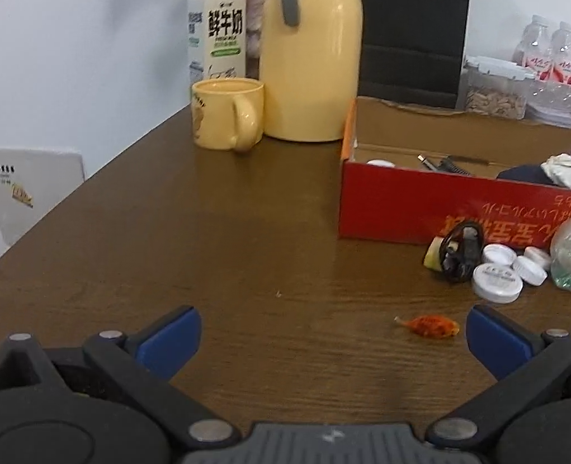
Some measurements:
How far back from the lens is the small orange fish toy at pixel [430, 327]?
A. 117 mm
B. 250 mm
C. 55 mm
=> B
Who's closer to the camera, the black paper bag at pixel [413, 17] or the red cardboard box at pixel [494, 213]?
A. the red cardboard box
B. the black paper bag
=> A
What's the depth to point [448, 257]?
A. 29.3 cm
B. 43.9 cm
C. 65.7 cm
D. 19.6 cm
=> A
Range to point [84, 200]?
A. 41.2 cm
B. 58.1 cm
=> A
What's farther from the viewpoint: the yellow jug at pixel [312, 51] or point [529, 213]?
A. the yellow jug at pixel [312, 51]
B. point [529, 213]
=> A
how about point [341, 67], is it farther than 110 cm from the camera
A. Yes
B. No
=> B
